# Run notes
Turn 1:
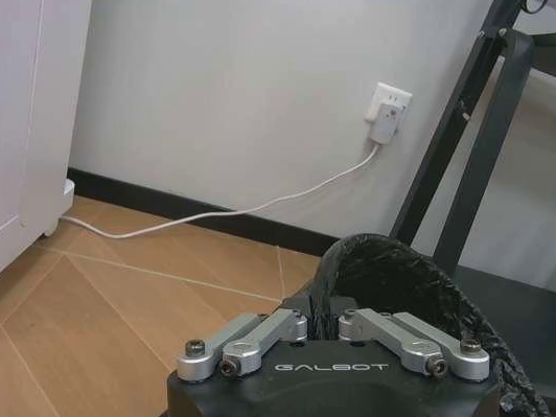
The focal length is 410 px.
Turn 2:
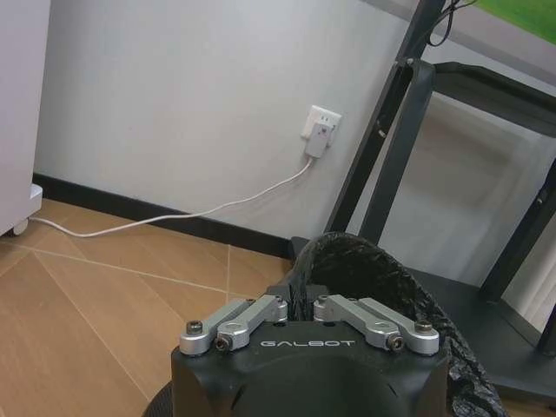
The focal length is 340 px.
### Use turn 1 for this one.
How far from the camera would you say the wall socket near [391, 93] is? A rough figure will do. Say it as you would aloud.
thirty-five inches

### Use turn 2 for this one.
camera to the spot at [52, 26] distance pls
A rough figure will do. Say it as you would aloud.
twenty-nine inches

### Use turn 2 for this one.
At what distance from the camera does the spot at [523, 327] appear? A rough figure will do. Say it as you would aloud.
thirty-five inches

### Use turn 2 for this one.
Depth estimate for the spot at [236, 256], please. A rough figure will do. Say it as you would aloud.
thirty-seven inches

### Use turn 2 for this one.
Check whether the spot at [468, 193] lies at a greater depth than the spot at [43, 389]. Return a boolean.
true

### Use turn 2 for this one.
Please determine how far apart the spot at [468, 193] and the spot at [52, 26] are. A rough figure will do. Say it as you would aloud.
forty-five inches

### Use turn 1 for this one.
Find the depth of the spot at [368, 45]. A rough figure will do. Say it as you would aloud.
thirty-three inches

